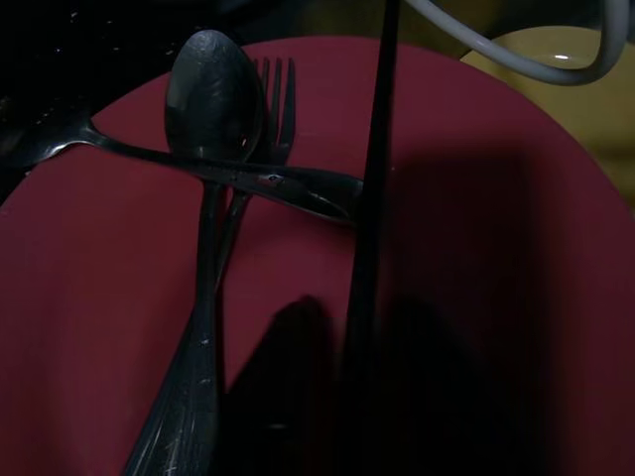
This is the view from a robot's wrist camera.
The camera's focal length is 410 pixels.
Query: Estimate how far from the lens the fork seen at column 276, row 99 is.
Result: approximately 0.140 m
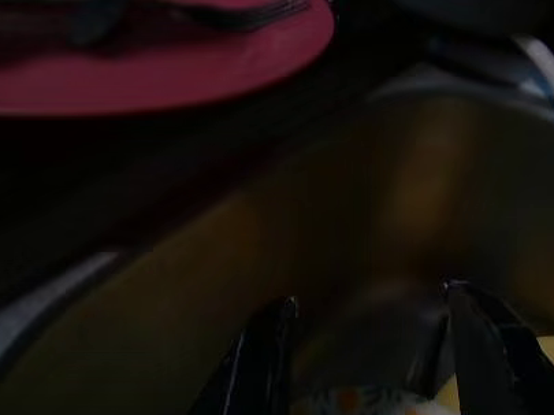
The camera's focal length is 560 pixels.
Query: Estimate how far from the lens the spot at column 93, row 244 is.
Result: approximately 0.188 m
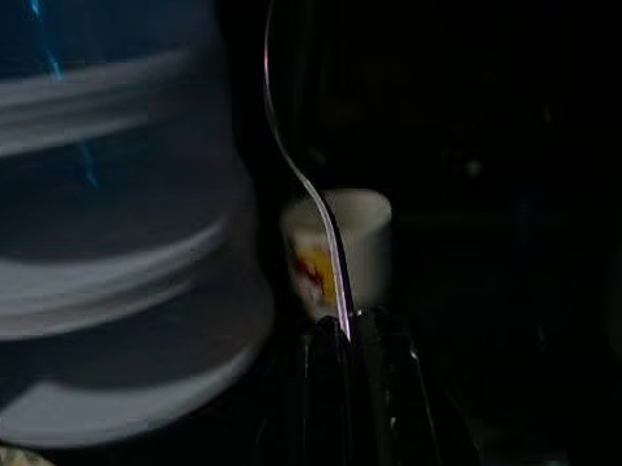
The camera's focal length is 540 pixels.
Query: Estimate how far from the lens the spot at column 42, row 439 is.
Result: approximately 0.309 m
